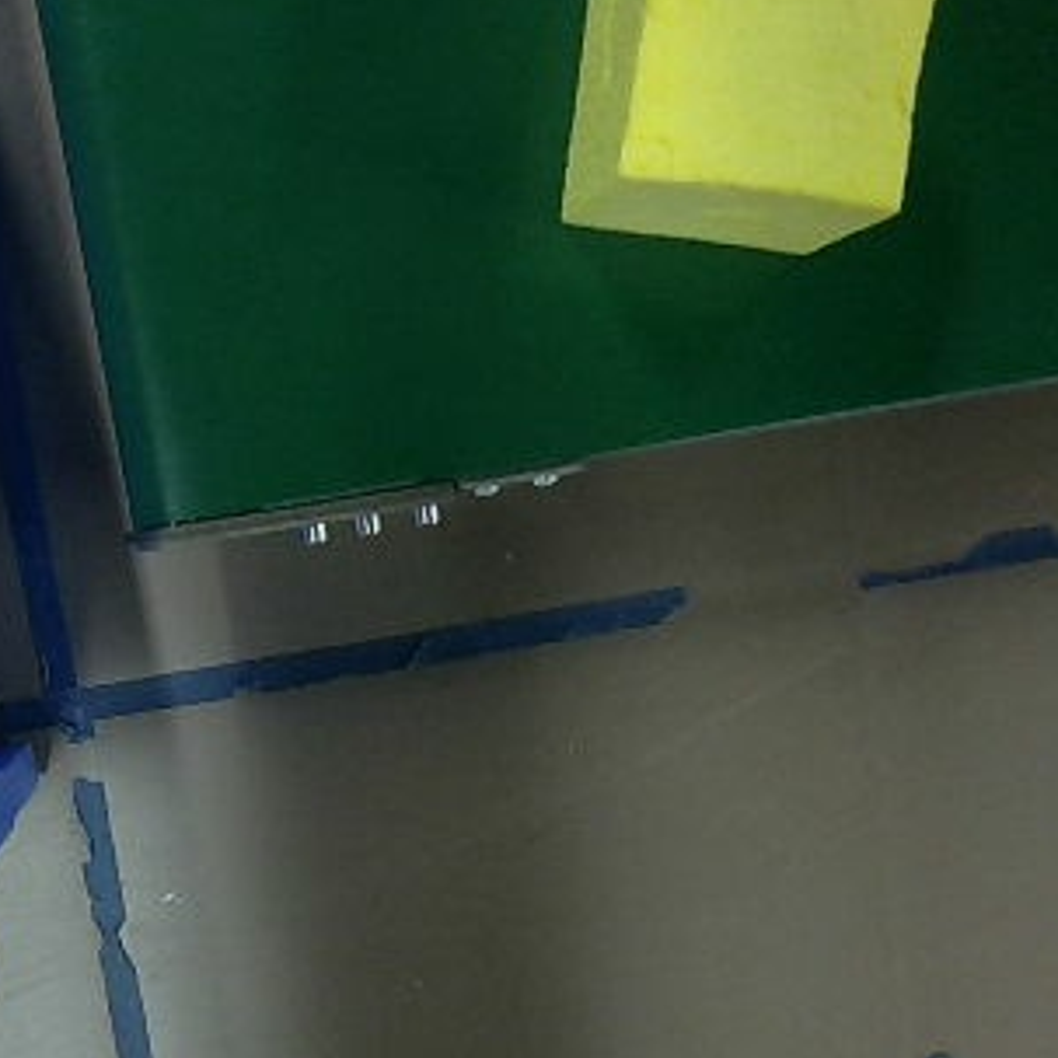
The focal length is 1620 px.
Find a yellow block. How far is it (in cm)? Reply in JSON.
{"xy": [755, 78], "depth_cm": 32.8}
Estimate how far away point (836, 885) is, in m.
0.490
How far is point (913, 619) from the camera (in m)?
0.478
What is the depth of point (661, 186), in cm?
33.8
